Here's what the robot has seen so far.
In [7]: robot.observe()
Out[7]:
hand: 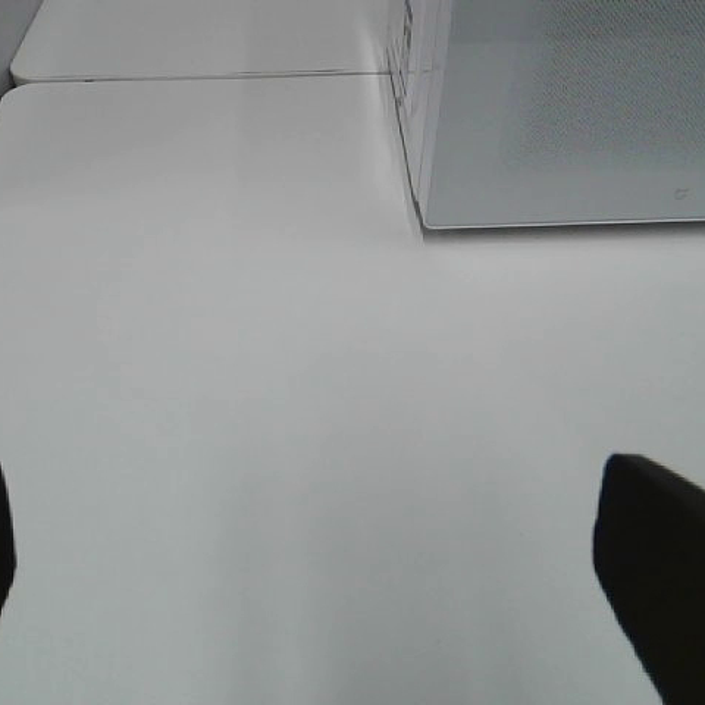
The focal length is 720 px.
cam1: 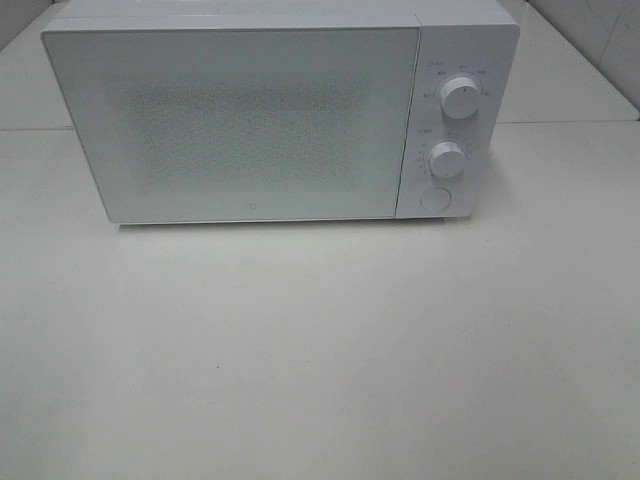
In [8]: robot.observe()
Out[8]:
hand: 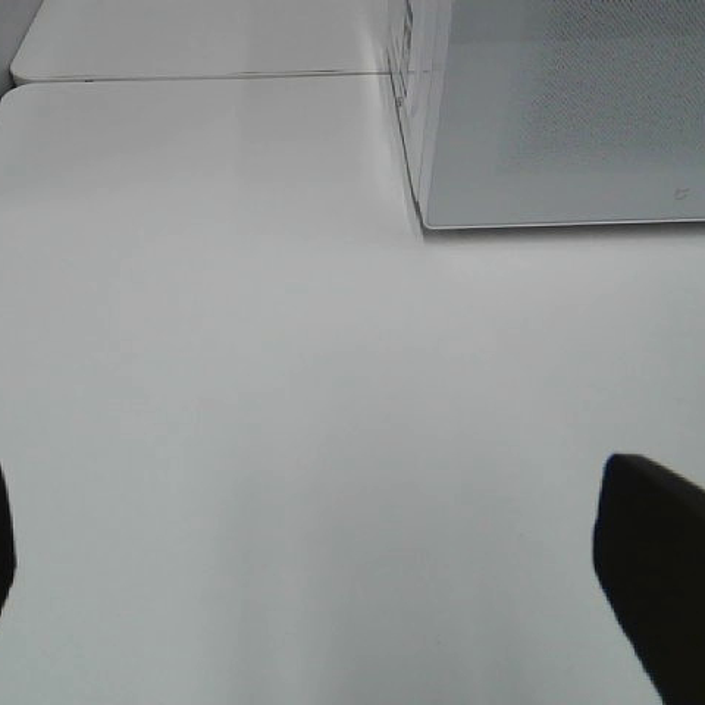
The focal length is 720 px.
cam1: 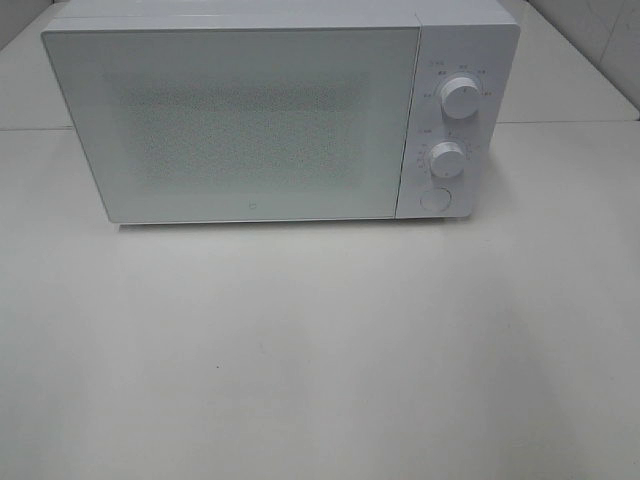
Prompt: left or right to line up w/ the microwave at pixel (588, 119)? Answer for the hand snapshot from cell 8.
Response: Right, judging by the image.

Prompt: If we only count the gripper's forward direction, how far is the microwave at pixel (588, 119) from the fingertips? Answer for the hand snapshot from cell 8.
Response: About 34.9 cm.

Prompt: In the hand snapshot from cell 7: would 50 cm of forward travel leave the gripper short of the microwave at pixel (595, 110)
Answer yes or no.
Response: no

